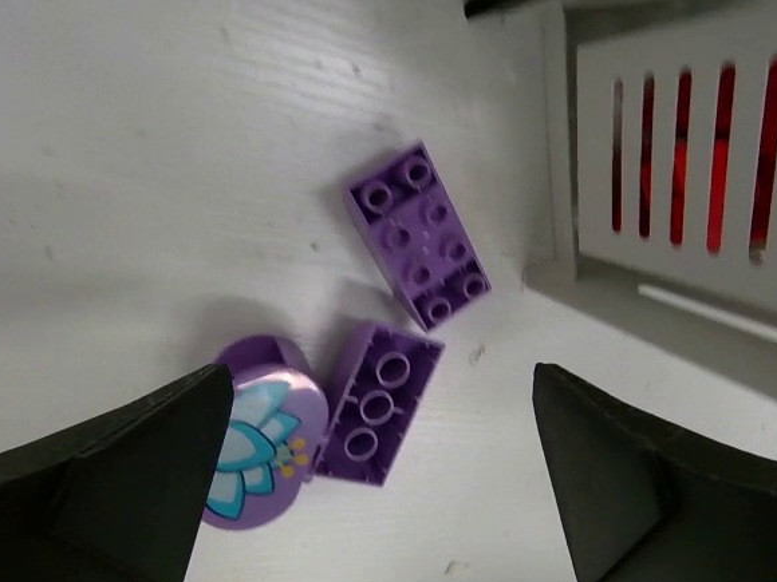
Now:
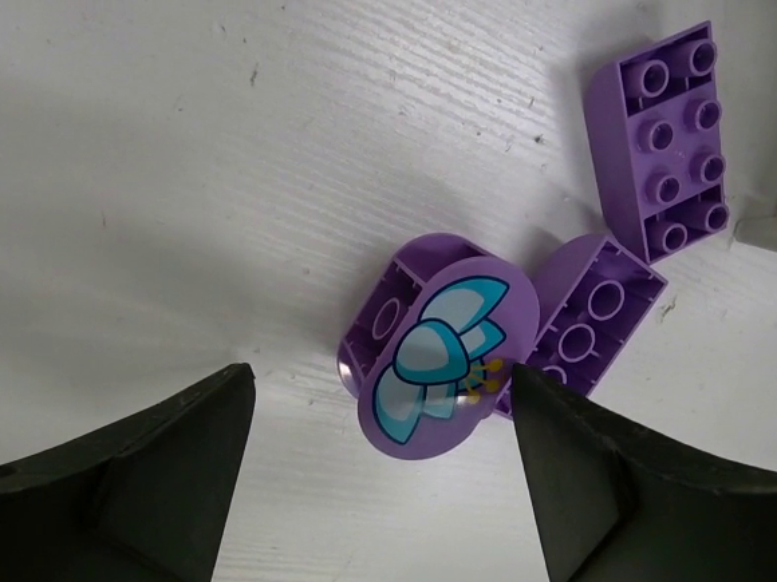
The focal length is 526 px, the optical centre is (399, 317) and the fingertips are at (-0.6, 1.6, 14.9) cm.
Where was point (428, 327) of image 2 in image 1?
[231, 426]
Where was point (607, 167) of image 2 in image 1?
[378, 260]
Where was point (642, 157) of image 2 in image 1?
[392, 254]
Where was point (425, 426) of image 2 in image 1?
[251, 501]
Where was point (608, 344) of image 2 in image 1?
[408, 401]
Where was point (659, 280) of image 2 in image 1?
[435, 346]
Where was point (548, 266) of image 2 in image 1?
[346, 346]
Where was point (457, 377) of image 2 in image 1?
[267, 460]
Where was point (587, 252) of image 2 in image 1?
[363, 338]
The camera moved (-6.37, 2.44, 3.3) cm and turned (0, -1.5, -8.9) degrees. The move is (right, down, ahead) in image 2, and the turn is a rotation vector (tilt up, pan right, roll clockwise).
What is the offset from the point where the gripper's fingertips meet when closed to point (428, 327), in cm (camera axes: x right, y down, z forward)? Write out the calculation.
In image 1: (231, 426)
Lens distortion: small
Corrected for the turn = (231, 426) rotated by (0, 1.5, 8.9) degrees = (231, 399)
Parallax in x = 231 - 428 = -197 px
Pixels from centre = 231 - 399 = -168 px
Depth = (focal length * move right - pixels from centre * move ahead) / parallax = (526 * (-6.37) - (-168) * 3.3) / (-197) = (-3350.62 - (-554.4)) / (-197) = -2796.22 / (-197) = 14.2 cm
Right of the camera = (x - centre x) * depth / focal length = (428 - 399) * 14.2 / 526 = 0.8 cm
Down from the camera = (y - centre y) * depth / focal length = (327 - 317) * 14.2 / 526 = 0.3 cm
Offset = (right, down, depth) - fingertips = (0.8, 0.3, 14.2) - (-0.6, 1.6, 14.9) = (1.4, -1.3, -0.7) cm
Would closing now pinch that exact spot? maybe
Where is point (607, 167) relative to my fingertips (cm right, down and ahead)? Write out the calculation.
In image 1: (378, 260)
Lens distortion: small
Corrected for the turn = (378, 260) rotated by (0, 1.5, 8.9) degrees = (401, 259)
Parallax in x = 401 - 607 = -206 px
Pixels from centre = 401 - 399 = 2 px
Depth = (focal length * move right - pixels from centre * move ahead) / parallax = (526 * (-6.37) - 2 * 3.3) / (-206) = (-3350.62 - 6.6) / (-206) = -3357.22 / (-206) = 16.3 cm
Right of the camera = (x - centre x) * depth / focal length = (607 - 399) * 16.3 / 526 = 6.4 cm
Down from the camera = (y - centre y) * depth / focal length = (167 - 317) * 16.3 / 526 = -4.6 cm
Offset = (right, down, depth) - fingertips = (6.4, -4.6, 16.3) - (-0.6, 1.6, 14.9) = (7.0, -6.2, 1.4) cm
Would closing now pinch that exact spot? no
